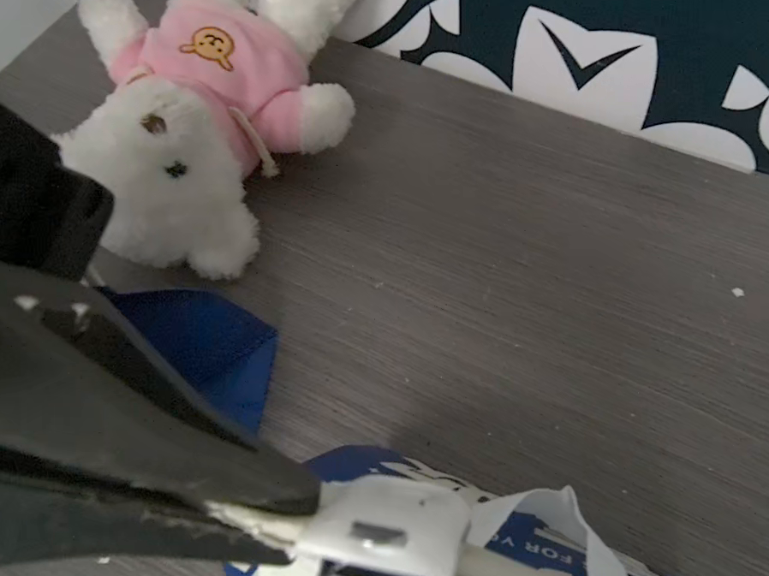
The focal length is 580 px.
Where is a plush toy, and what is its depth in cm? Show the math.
Location: (215, 99)
Endpoints: (101, 58), (353, 111)
Size in the image = √((353 − 101)² + (111 − 58)²) = 258 px
Real size ≈ 19.5 cm
Depth = focal length × real size / size in the image = 580 × 19.5 / 258 = 43.8 cm
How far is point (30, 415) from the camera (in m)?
0.092
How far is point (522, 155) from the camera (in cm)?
49.2
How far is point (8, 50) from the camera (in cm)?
64.4
